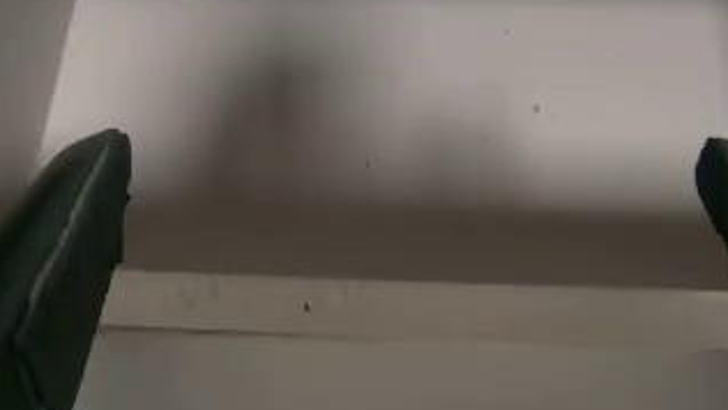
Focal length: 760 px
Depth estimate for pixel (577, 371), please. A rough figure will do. Estimated at 0.13 m.
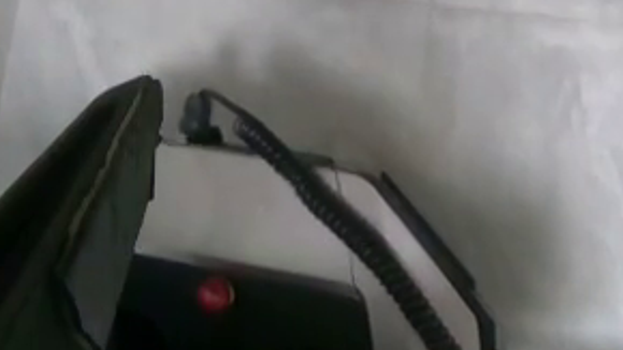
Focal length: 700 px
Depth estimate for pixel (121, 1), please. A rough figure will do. Estimated at 0.92 m.
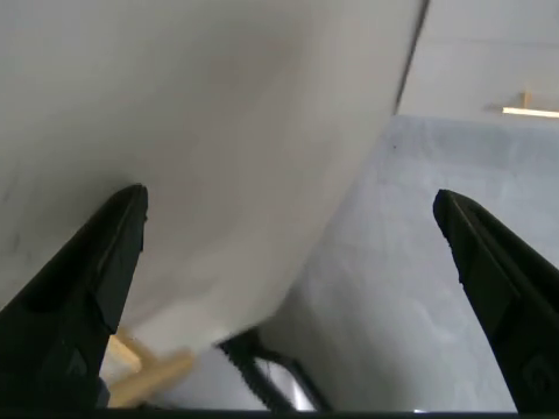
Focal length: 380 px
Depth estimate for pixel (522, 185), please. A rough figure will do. Estimated at 0.70 m.
